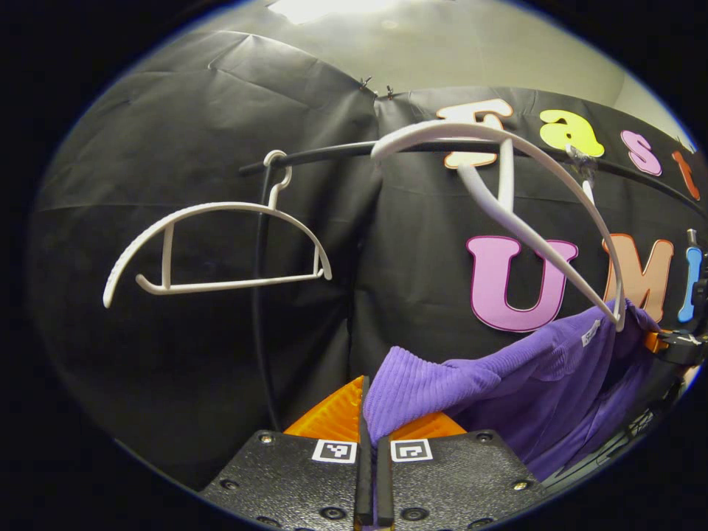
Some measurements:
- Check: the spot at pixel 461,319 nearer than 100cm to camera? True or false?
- true
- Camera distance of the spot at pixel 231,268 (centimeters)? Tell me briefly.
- The estimated depth of the spot at pixel 231,268 from the camera is 38.8cm.
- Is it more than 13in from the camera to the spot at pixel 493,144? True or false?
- false
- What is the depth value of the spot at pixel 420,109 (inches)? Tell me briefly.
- The spot at pixel 420,109 is at a depth of 28.0in.
